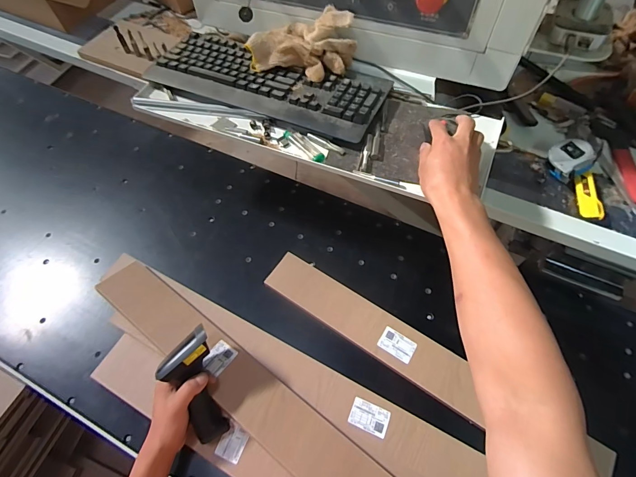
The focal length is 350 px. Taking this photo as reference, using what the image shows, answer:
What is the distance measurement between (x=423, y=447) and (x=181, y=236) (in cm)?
61.1

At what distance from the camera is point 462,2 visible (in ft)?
1.693

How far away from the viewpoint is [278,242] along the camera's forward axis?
0.743 meters

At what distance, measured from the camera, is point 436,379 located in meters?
0.579

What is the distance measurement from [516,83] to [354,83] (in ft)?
1.323

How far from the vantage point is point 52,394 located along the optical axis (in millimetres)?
610

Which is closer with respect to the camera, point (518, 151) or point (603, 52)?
point (603, 52)

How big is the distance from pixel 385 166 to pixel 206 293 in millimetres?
416

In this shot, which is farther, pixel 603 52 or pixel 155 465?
pixel 603 52

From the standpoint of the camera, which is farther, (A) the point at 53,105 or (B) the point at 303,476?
(A) the point at 53,105

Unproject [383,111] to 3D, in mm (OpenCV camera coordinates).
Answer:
(113, -220, 599)

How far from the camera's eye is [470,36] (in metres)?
0.546

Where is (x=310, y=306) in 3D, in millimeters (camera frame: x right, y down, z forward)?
(-13, 125, 637)

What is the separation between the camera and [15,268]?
736mm

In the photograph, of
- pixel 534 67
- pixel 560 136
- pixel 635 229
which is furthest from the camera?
pixel 534 67

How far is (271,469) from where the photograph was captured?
20.33 inches

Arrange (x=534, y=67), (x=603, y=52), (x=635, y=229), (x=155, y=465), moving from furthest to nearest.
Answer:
(x=534, y=67), (x=635, y=229), (x=603, y=52), (x=155, y=465)

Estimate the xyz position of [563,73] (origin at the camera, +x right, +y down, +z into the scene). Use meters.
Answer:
(0.566, -0.379, 0.796)

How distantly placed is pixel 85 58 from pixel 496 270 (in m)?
0.984

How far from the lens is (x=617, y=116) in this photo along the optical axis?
2.302 ft

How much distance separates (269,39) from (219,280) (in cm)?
46.1

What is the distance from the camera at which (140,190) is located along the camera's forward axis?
2.725 feet

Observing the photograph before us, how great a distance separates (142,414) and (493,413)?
54.2 centimetres
